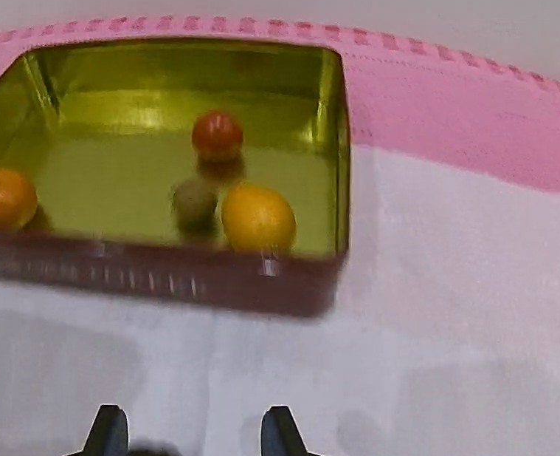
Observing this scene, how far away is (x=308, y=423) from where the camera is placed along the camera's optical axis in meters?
0.189

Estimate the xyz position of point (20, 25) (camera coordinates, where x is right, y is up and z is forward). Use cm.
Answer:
(-26.6, 23.6, 40.6)

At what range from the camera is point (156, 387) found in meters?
0.194

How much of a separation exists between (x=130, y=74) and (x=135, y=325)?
0.199 m

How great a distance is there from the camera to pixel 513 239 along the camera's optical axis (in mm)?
264

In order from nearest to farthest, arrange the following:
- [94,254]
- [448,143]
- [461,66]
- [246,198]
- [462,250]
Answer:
1. [94,254]
2. [246,198]
3. [462,250]
4. [448,143]
5. [461,66]

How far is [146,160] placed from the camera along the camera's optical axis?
28.5cm

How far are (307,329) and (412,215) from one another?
101 millimetres

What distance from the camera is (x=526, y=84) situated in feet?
1.197

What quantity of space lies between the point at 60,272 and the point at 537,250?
28.1 centimetres

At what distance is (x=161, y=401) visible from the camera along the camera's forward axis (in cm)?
19.0

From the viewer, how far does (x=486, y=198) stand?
283 millimetres

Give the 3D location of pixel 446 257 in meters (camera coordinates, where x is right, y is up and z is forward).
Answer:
(0.096, -0.014, 0.251)

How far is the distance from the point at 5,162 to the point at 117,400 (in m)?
0.201

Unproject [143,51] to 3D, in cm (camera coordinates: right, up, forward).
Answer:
(-9.1, 13.0, 30.1)

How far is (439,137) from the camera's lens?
315 millimetres

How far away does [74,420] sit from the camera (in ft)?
0.591

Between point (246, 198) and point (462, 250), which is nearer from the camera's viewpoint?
point (246, 198)

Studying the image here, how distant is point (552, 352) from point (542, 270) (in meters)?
0.054

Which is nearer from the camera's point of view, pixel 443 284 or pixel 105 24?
pixel 443 284

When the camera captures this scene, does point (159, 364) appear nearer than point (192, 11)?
Yes

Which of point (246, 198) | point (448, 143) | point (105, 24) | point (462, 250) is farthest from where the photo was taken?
point (105, 24)

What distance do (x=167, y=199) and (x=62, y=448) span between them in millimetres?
153
